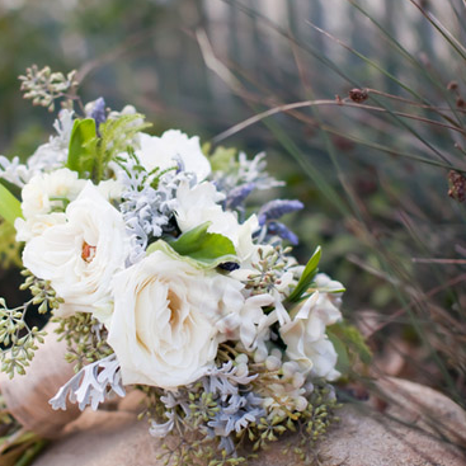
Is the breadth of the open white bloom at (168, 320) smaller than 3 cm?
Answer:
no
Give the 3D distance separating the open white bloom at (168, 320) and the bouquet stem bundle at (5, 413). Measure in cm.
Answer:
19.7 cm
Report the point-to-point distance between the bridal bouquet at (144, 296) and the ivory ribbon wrap at (41, 389). Measure in cm.
Answer:
13.7 cm
